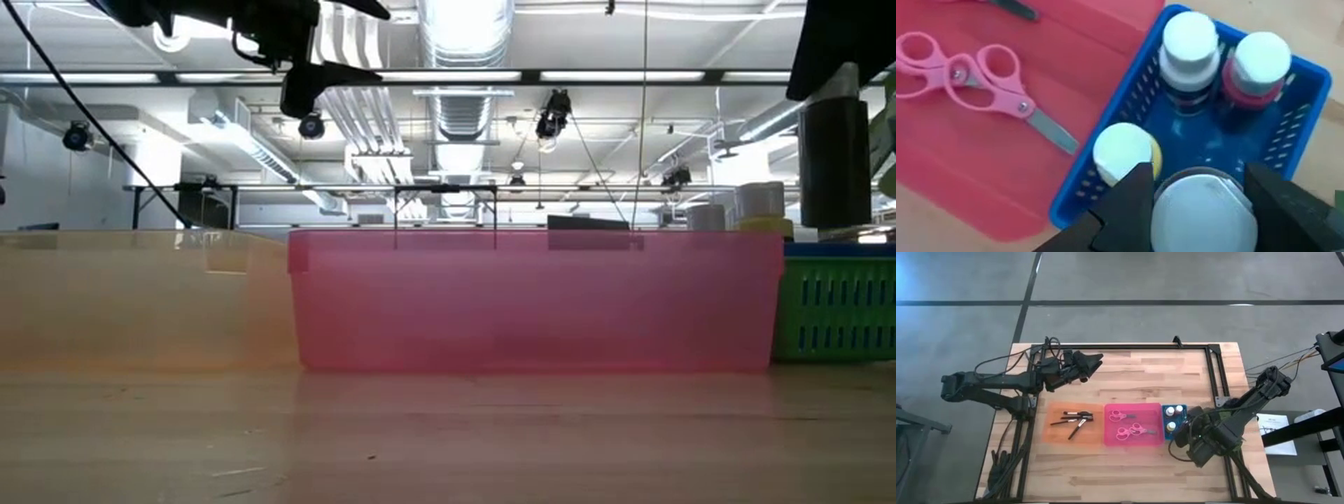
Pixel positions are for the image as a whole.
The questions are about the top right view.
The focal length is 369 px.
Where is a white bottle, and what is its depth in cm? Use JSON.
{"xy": [1189, 46], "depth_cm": 17.7}
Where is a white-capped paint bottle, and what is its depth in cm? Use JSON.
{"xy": [1199, 233], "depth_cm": 9.1}
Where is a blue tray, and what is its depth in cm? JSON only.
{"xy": [1303, 117], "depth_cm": 22.0}
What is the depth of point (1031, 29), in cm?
30.3
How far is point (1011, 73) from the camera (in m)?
0.29
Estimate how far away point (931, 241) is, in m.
0.27
